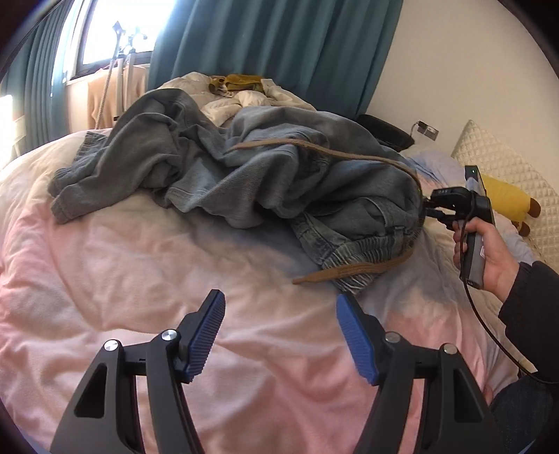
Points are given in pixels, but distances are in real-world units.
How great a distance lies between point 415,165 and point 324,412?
104.0 cm

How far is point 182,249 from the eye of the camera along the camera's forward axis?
0.197 metres

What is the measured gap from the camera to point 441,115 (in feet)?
3.137

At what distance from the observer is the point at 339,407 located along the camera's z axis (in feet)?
0.389

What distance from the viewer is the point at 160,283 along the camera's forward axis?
0.533 feet

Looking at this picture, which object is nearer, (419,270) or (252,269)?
(252,269)

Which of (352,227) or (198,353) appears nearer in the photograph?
(198,353)

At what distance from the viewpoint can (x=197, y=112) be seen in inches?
11.09

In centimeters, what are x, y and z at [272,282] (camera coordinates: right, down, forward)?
(-0.6, 4.0, 19.4)

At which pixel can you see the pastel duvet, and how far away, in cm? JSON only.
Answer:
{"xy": [104, 279], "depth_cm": 14.3}

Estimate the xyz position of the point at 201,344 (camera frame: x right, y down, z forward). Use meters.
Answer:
(-0.033, 0.044, 0.079)

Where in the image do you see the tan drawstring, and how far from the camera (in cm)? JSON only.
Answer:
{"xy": [349, 272], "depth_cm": 20.2}

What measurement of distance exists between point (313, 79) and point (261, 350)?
166.5 cm

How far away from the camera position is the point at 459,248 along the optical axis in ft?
0.813

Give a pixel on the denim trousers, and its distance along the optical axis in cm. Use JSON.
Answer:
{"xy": [244, 167], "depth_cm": 20.0}

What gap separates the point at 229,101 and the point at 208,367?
40.88 inches

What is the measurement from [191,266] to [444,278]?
1.265 ft

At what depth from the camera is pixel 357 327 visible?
85mm

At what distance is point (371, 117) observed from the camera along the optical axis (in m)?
1.470

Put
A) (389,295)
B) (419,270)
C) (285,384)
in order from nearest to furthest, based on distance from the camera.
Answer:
(285,384)
(389,295)
(419,270)
